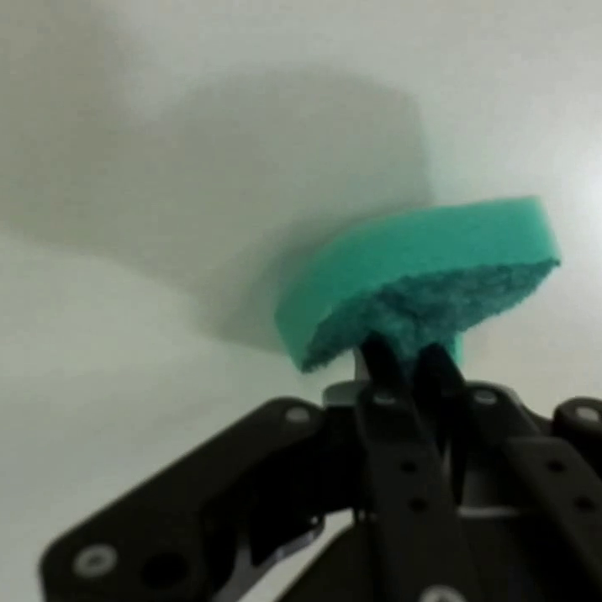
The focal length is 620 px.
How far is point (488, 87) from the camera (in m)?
0.14
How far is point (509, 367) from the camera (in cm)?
21.9
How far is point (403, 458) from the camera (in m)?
0.10
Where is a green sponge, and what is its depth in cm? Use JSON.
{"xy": [430, 243], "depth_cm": 13.3}
